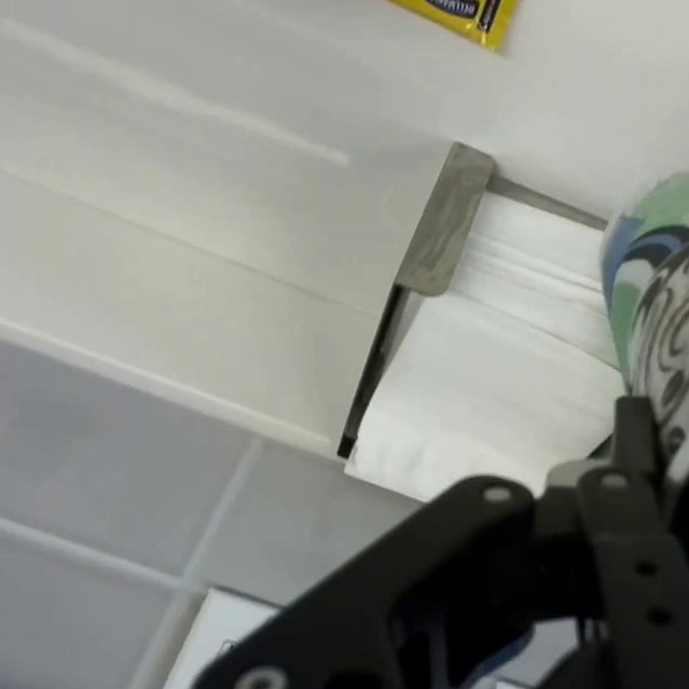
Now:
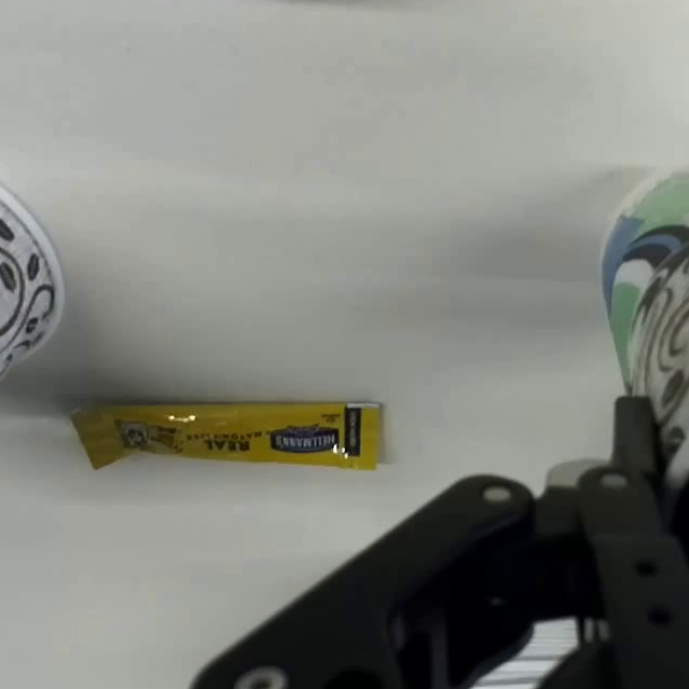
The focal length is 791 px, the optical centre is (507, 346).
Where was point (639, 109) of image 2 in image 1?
out of view
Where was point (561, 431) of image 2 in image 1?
[654, 84]
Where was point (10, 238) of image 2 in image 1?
out of view
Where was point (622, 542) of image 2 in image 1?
on the gripper
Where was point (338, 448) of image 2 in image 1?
[477, 25]
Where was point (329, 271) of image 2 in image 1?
out of view
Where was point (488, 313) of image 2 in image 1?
out of view
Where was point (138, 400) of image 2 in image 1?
out of view
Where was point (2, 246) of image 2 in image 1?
out of view
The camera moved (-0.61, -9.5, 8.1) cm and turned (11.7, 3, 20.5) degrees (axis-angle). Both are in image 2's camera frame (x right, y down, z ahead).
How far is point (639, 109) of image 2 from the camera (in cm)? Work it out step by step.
In image 1: out of view, so can't triangulate
Depth by eye: about 23.8 cm
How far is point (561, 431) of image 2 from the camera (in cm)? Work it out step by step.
In image 1: (654, 84)
Lens distortion: small
With the camera's turn undone = (654, 84) rotated by (-11.7, -3, -20.5) degrees = (539, 227)
Parallax in y = 227 - 431 = -204 px
Pixels from centre = 227 - 346 = -119 px
Depth = (focal length * move down - pixels from centre * move ahead) / parallax = (791 * (-9.5) - (-119) * 8.1) / (-204) = (-7514.5 - (-963.9)) / (-204) = -6550.6 / (-204) = 32.1 cm
